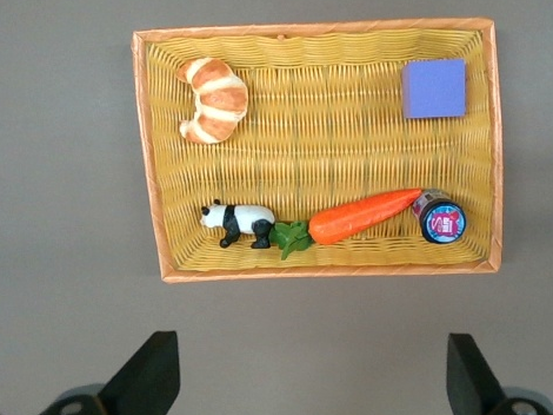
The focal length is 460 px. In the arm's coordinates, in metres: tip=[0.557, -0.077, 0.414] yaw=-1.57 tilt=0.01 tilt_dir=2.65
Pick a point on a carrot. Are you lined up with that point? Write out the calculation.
Carrot: at (344, 221)
Where the gripper would land: (335, 205)
Error right in the picture ≈ 0.010 m
Error up in the picture ≈ -0.017 m
Picture right, in the arm's axes = (cos(yaw), sin(yaw)) = (cos(-1.57), sin(-1.57)) = (0.001, -1.000)
Picture up, in the arm's axes = (-sin(yaw), cos(yaw)) = (1.000, 0.001)
Move = error right * picture right + error up * picture up = 0.010 * (0.001, -1.000) + (-0.017) * (1.000, 0.001) = (-0.017, -0.010) m
Goal = tip + move = (0.557, -0.077) + (-0.017, -0.010) = (0.540, -0.087) m
Length of the move = sqrt((-0.017)^2 + (-0.010)^2) = 0.01972 m
Lined up (within 0.02 m)? 0.01972 < 0.02, so yes
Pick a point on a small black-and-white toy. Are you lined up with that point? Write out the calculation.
Small black-and-white toy: at (239, 218)
Where the gripper would land: (335, 205)
Error right in the picture ≈ -0.116 m
Error up in the picture ≈ -0.012 m
Picture right, in the arm's axes = (cos(yaw), sin(yaw)) = (cos(-1.57), sin(-1.57)) = (0.001, -1.000)
Picture up, in the arm's axes = (-sin(yaw), cos(yaw)) = (1.000, 0.001)
Move = error right * picture right + error up * picture up = -0.116 * (0.001, -1.000) + (-0.012) * (1.000, 0.001) = (-0.012, 0.116) m
Goal = tip + move = (0.557, -0.077) + (-0.012, 0.116) = (0.545, 0.039) m
Length of the move = sqrt((-0.012)^2 + 0.116^2) = 0.117 m
Lined up (within 0.02 m)? 0.117 >= 0.02, so no
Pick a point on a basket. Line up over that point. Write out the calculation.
Basket: at (322, 140)
Where the gripper would land: (335, 205)
Error right in the picture ≈ -0.015 m
Error up in the picture ≈ 0.080 m
Picture right, in the arm's axes = (cos(yaw), sin(yaw)) = (cos(-1.57), sin(-1.57)) = (0.001, -1.000)
Picture up, in the arm's axes = (-sin(yaw), cos(yaw)) = (1.000, 0.001)
Move = error right * picture right + error up * picture up = -0.015 * (0.001, -1.000) + 0.080 * (1.000, 0.001) = (0.080, 0.015) m
Goal = tip + move = (0.557, -0.077) + (0.080, 0.015) = (0.637, -0.062) m
Length of the move = sqrt(0.080^2 + 0.015^2) = 0.081 m
Lined up before moving (within 0.02 m)? 0.081 >= 0.02, so no
